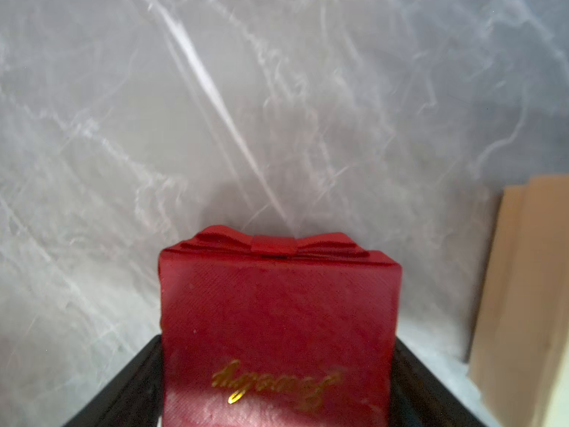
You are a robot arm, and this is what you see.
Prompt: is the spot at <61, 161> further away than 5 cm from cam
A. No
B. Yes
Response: B

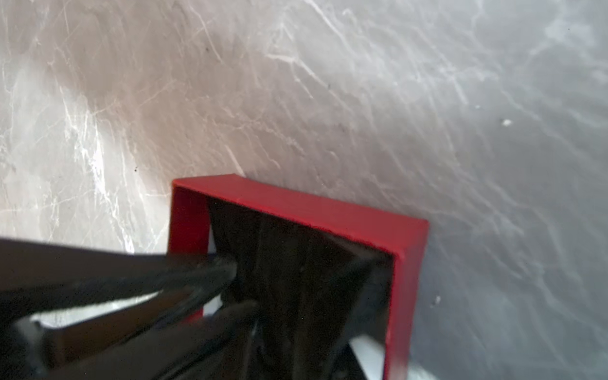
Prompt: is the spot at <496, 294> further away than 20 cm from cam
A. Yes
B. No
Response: B

